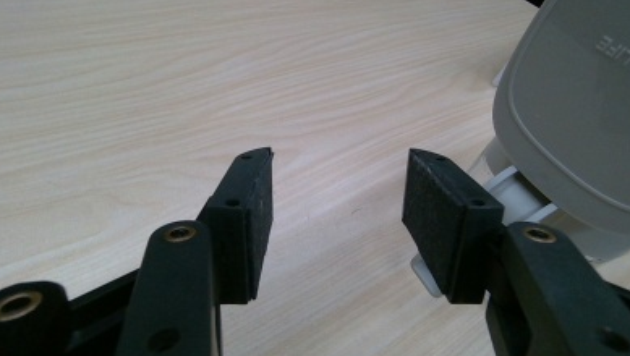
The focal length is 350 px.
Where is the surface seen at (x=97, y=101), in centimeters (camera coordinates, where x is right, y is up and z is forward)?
(-15.1, 5.4, 24.5)

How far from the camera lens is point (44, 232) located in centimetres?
18.1

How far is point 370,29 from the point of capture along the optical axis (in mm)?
383

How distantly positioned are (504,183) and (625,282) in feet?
0.568

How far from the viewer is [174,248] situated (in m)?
0.070

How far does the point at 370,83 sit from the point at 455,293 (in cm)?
26.0

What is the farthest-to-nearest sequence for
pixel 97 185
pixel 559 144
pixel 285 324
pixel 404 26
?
pixel 404 26
pixel 97 185
pixel 285 324
pixel 559 144

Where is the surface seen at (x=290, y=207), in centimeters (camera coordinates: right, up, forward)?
(-1.5, -1.9, 21.8)

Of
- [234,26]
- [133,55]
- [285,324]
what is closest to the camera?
[285,324]

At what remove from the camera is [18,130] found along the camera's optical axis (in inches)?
8.56

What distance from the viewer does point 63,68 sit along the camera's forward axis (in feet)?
0.847

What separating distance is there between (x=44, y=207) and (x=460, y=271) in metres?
0.209

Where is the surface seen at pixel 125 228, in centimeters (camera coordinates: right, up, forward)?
(-10.2, -2.8, 19.0)

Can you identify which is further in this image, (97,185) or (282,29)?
(282,29)

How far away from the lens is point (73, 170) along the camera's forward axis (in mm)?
207

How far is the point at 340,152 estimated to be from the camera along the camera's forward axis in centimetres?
25.6

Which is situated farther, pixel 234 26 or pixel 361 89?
pixel 234 26

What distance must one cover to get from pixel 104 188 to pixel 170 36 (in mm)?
168

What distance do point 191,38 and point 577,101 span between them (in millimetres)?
297

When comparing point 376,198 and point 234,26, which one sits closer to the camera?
point 376,198

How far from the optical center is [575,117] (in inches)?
4.39

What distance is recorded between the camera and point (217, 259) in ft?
0.268

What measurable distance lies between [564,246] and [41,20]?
0.380 metres
